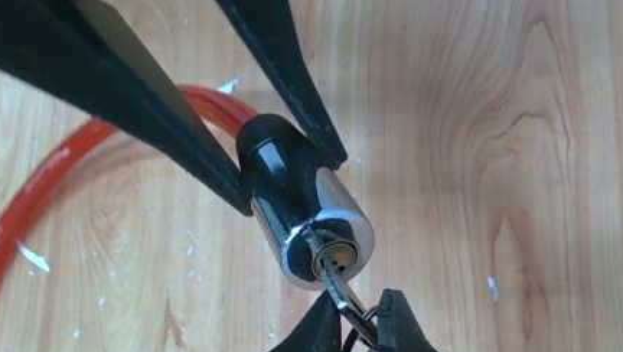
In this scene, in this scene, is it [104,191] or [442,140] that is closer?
[442,140]

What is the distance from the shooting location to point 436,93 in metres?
0.264

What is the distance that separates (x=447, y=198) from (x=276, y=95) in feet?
0.322

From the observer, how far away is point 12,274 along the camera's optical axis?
0.344m

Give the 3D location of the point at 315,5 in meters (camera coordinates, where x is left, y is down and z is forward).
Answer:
(-0.003, -0.080, 0.302)

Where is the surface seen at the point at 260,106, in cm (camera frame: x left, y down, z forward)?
(2.3, -3.2, 30.2)

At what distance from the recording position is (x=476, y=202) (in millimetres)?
245

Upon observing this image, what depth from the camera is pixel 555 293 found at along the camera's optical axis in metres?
0.223

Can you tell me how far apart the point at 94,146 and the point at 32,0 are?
0.749 feet

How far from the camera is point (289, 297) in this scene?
10.67 inches

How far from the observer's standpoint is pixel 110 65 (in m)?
0.140

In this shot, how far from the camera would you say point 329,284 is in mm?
143

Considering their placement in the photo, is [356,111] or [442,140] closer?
[442,140]

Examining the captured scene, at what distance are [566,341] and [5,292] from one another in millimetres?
284

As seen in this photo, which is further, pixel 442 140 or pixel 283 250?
pixel 442 140

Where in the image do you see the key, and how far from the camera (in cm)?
(343, 292), 13.9 cm

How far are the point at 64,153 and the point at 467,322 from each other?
0.748 ft

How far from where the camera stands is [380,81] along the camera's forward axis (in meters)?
0.277
